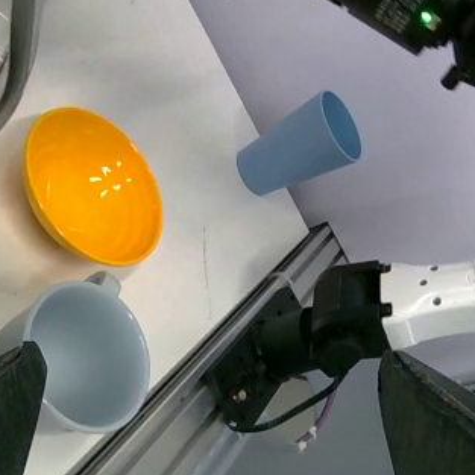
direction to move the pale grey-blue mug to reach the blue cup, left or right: right
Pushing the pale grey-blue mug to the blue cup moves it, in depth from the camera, farther
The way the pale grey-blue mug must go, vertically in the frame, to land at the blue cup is up.
